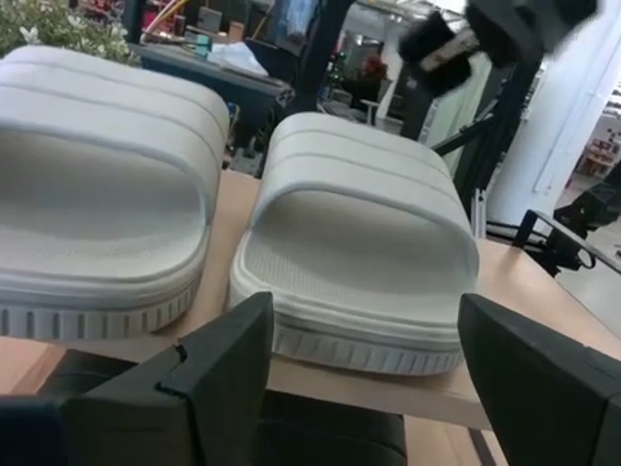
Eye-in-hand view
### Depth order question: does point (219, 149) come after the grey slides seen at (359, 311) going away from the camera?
Yes.

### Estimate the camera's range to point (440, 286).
17 cm.

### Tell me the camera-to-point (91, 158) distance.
Roughly 16 cm.

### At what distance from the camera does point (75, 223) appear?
Maybe 15 cm.

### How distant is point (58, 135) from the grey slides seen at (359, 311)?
My estimate is 12 cm.

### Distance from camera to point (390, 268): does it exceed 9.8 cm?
Yes.

